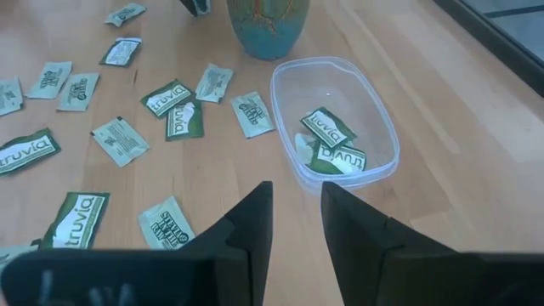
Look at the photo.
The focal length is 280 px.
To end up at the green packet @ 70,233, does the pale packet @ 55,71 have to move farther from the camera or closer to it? Closer
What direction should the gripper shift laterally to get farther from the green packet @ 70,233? Right
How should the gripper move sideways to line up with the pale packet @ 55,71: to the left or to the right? Left
